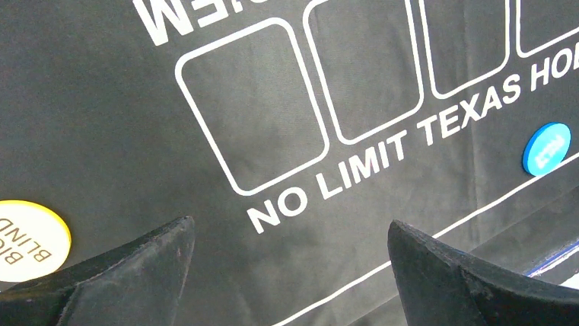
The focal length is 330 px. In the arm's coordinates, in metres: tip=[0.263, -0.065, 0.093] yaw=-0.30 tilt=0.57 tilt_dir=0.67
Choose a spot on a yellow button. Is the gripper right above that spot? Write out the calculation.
Yellow button: at (19, 240)
Spot straight below the gripper: (250, 169)
Offset right in the image ≈ -0.133 m
Offset up in the image ≈ -0.024 m
Image right, in the arm's axes = (cos(yaw), sin(yaw)) = (cos(-0.30), sin(-0.30)) = (0.955, -0.296)
Image up, in the arm's axes = (-sin(yaw), cos(yaw)) = (0.296, 0.955)
Move = offset right × image right + offset up × image up = -0.133 × (0.955, -0.296) + (-0.024) × (0.296, 0.955) = (-0.134, 0.016) m
Goal = tip + move = (0.263, -0.065) + (-0.134, 0.016) = (0.129, -0.049) m
Distance to move = √((-0.134)² + 0.016²) = 0.135 m
Lined up (within 0.02 m)? 0.135 ≥ 0.02, so no
